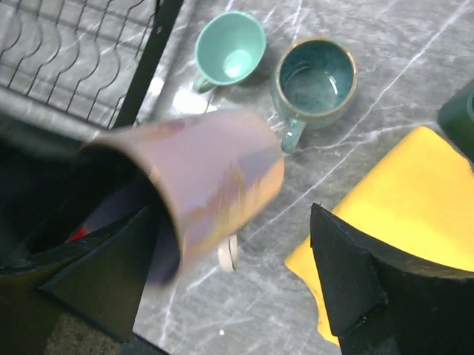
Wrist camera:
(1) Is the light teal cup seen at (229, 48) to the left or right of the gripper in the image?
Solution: Left
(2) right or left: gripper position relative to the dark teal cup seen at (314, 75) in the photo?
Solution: Left
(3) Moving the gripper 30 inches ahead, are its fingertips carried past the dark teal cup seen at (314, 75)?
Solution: Yes
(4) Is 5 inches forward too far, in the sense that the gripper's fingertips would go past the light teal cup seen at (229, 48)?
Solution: No
